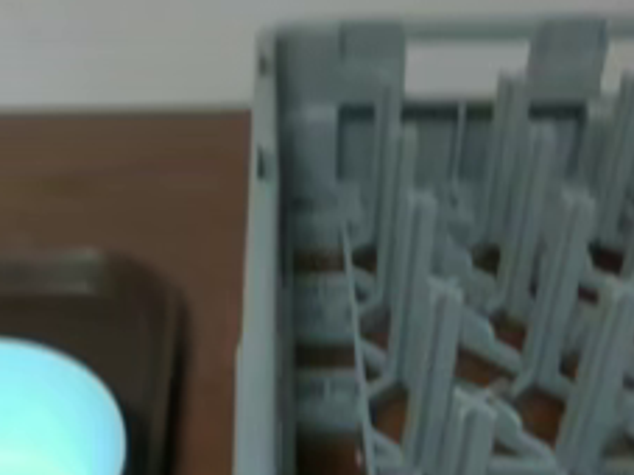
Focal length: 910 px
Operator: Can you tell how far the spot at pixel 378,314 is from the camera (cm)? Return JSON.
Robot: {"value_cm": 39.9}
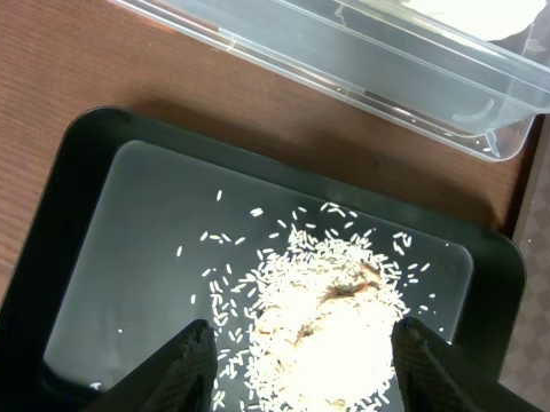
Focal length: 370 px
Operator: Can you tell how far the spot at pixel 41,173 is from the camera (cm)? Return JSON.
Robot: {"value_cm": 25.1}
